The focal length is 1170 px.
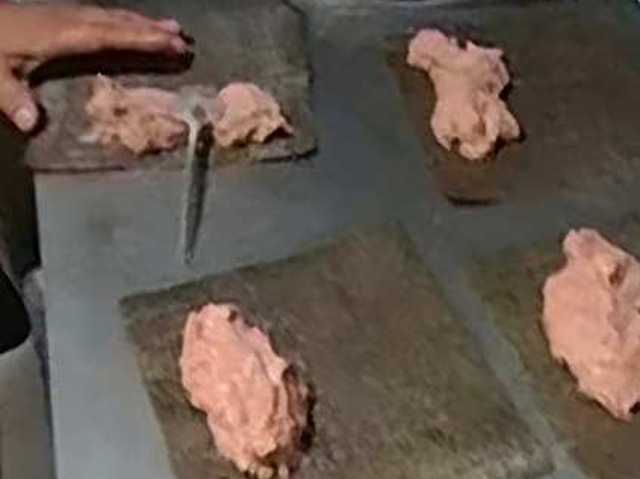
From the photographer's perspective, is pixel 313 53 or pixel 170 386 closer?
pixel 170 386

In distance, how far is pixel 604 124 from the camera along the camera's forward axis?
821 millimetres

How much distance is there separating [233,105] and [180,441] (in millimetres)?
273

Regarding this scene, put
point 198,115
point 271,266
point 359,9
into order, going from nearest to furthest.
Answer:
point 271,266 < point 198,115 < point 359,9

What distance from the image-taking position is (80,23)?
874 mm

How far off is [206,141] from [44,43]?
0.495 feet

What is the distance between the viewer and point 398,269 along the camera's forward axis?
729mm

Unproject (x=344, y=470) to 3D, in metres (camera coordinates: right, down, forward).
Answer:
(0.013, 0.122, 0.627)

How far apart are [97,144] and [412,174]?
0.755 feet

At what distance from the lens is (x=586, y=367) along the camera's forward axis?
0.653 meters

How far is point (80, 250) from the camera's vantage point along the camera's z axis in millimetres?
758

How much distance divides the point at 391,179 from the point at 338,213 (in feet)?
0.147

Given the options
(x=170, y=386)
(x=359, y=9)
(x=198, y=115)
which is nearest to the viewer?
(x=170, y=386)

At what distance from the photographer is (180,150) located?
2.674 ft

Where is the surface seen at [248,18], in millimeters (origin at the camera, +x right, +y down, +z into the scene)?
(-57, -176, 928)

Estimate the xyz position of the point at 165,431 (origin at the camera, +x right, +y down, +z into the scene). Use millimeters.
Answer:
(-86, 106, 653)

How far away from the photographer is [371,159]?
2.625 ft

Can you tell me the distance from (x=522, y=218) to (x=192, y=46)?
299mm

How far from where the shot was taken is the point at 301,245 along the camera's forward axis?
2.473 ft

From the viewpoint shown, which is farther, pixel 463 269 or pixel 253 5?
pixel 253 5

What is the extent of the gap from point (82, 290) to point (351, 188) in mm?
191

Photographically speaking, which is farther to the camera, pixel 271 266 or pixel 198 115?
pixel 198 115

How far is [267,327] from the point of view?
0.688 m
